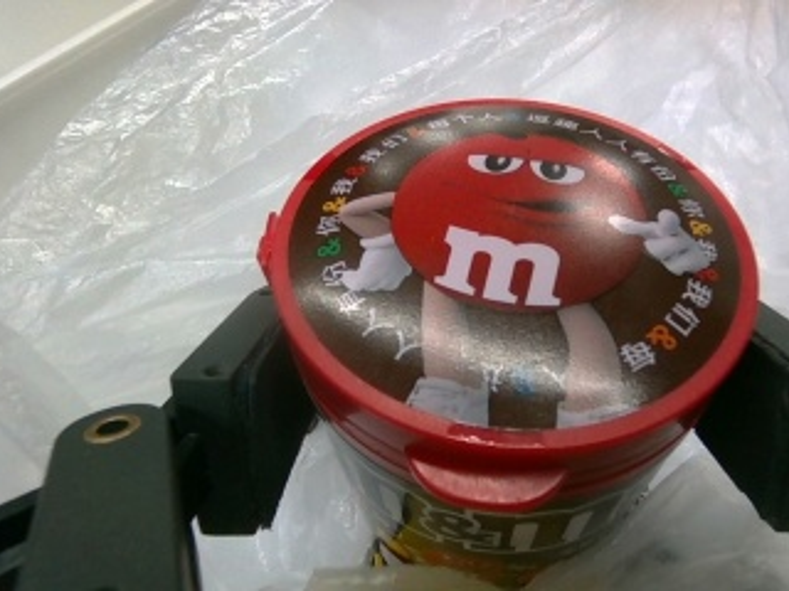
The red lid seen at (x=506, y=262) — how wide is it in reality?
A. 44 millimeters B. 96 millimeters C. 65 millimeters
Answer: C
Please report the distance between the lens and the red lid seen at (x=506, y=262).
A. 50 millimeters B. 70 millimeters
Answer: B
